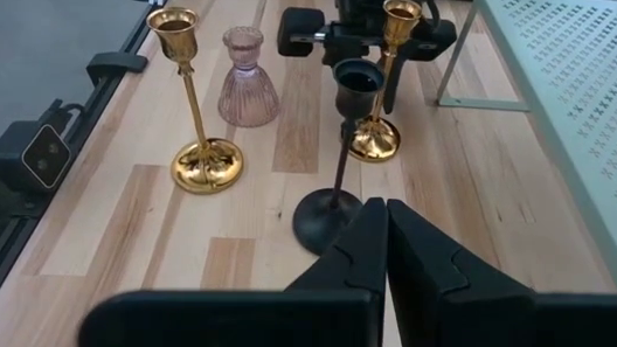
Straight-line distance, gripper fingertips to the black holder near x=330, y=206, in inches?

9 in

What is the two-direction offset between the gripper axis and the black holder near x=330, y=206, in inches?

1 in left, 4 in down

